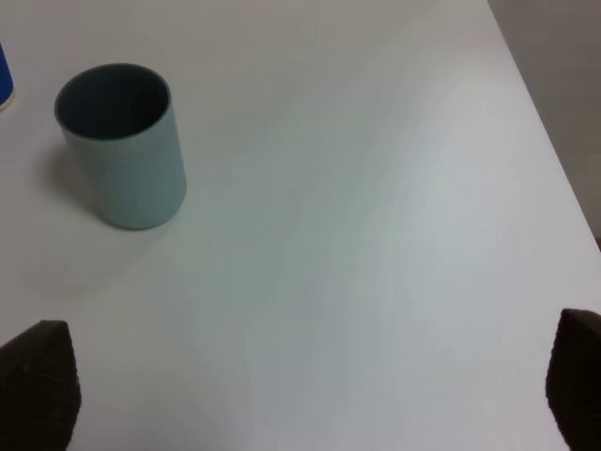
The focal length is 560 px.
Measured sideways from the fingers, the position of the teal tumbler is 0.101 m left.
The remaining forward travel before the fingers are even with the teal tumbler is 0.206 m.
